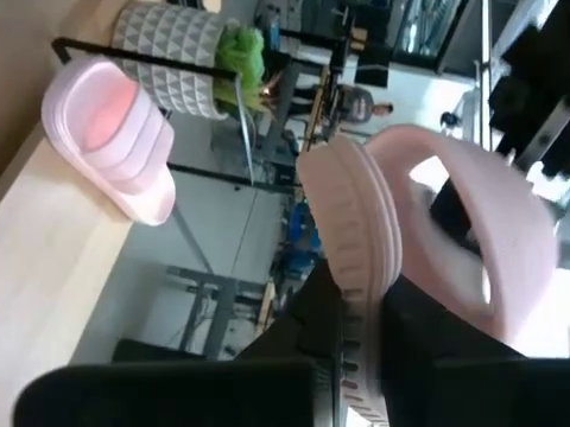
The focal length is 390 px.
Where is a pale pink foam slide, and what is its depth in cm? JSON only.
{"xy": [109, 132], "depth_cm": 33.9}
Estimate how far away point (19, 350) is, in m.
0.345
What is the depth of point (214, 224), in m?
3.967
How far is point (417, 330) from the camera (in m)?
0.069
